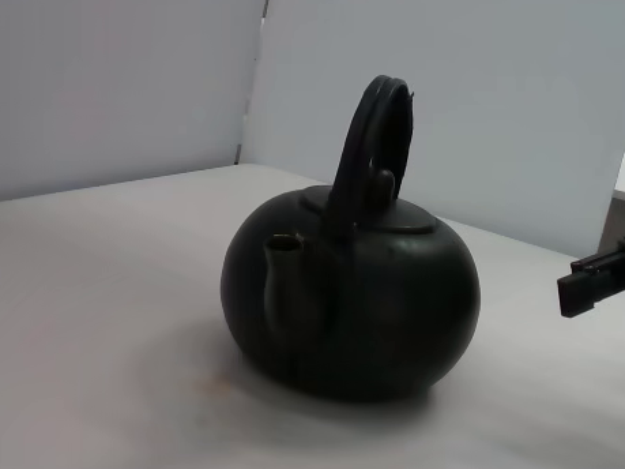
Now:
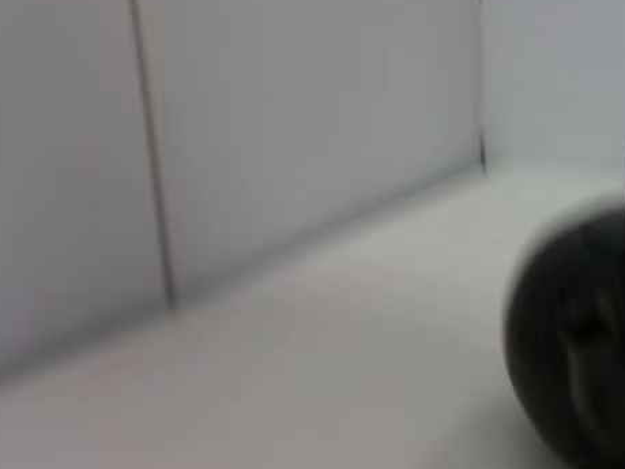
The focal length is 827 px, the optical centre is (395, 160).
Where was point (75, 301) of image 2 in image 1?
out of view
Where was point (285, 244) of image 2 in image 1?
[39, 187]
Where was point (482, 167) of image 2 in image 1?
[237, 163]
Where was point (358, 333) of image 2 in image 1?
[98, 266]
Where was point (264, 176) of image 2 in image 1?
[35, 121]
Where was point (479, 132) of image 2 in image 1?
[241, 133]
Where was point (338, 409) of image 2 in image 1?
[71, 315]
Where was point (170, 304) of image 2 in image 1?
out of view
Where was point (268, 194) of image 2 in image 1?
[35, 138]
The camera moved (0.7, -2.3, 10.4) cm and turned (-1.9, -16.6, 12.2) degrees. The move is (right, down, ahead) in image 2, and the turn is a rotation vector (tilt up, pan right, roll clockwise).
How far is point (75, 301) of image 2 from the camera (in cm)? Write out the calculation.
Same point in image 1: out of view, so can't triangulate
Depth ≈ 45.1 cm
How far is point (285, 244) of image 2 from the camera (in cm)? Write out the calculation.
Same point in image 1: (39, 187)
Lens distortion: small
With the camera's turn undone = (39, 187) rotated by (1.9, 16.6, -12.2) degrees = (306, 203)
Disparity in y = 203 - 244 = -41 px
Pixels from centre = 203 - 160 = 43 px
Depth = (focal length · move down - pixels from centre · move ahead) / disparity = (827 · (-2.3) - 43 · 10.4) / (-41) = (-1902.1 - 447.2) / (-41) = -2349.3 / (-41) = 57.3 cm
